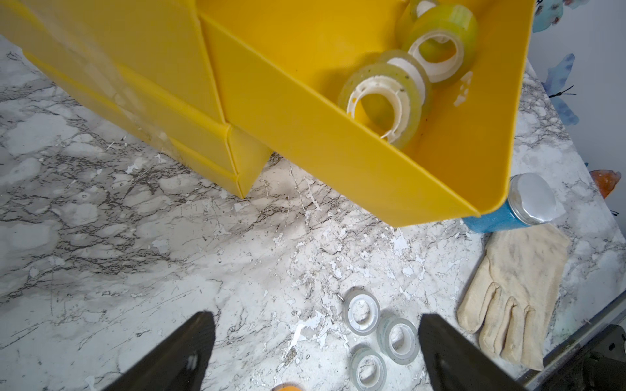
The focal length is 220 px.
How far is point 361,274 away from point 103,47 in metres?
0.288

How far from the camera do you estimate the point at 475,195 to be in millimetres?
93

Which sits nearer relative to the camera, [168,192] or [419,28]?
[419,28]

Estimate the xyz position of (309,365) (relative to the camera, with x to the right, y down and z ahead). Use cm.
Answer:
(-0.7, 17.3, 24.4)

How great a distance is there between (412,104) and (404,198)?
5.5 centimetres

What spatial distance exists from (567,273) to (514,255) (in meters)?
0.123

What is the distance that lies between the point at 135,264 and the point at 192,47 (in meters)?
0.235

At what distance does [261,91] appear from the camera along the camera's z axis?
3.44 inches

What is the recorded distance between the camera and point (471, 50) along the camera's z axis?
141mm

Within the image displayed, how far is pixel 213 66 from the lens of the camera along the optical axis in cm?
8.8

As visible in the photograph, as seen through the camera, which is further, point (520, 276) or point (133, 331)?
point (520, 276)

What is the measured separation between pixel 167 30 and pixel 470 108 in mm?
149

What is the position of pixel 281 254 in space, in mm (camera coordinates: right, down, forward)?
(-41, 62, 264)

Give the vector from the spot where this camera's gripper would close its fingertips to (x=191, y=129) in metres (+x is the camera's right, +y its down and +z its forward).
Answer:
(-0.083, -0.094, 0.051)

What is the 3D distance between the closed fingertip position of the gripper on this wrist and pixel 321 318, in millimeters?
182

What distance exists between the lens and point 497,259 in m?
0.322

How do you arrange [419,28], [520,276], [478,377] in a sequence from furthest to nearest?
[520,276] > [419,28] > [478,377]

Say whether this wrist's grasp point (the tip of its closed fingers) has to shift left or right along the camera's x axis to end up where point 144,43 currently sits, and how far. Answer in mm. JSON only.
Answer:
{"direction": "left", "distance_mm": 72}

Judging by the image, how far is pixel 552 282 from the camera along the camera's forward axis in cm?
34.2

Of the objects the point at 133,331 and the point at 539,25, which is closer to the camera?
the point at 133,331

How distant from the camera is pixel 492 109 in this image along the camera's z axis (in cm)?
10.7

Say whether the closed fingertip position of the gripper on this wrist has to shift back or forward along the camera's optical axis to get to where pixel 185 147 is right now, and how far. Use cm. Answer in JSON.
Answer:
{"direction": "forward", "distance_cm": 9.4}

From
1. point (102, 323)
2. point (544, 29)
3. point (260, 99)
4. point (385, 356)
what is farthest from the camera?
point (544, 29)

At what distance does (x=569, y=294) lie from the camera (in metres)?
0.353

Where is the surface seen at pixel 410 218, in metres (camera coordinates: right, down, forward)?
(0.051, 0.010, 0.118)

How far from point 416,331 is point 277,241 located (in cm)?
19.5

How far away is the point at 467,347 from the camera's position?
0.239ft
